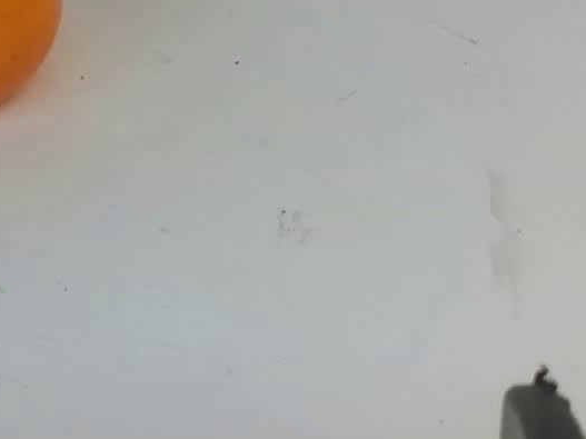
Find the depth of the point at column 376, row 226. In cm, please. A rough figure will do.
32 centimetres.
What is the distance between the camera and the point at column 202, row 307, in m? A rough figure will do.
0.30 metres.
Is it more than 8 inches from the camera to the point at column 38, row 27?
Yes.
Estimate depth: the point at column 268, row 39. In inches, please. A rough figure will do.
16 inches.
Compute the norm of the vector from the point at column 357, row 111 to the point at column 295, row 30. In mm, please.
58 millimetres.
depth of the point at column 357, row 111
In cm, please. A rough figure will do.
36 centimetres.
